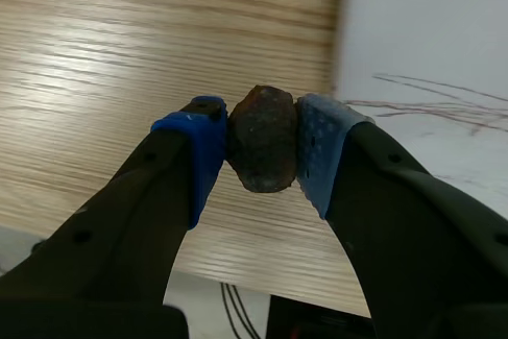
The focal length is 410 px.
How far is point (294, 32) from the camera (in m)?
0.123
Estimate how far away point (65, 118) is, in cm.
16.7
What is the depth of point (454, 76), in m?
0.103
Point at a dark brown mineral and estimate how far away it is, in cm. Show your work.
Pixel: (261, 140)
Edge pixels: (227, 139), (296, 139)
Span in the image = 296 - 227 = 69 px
Real span ≈ 2.2 cm
Distance = focal length · real span / span in the image = 410 · 2.2 / 69 = 13.1 cm
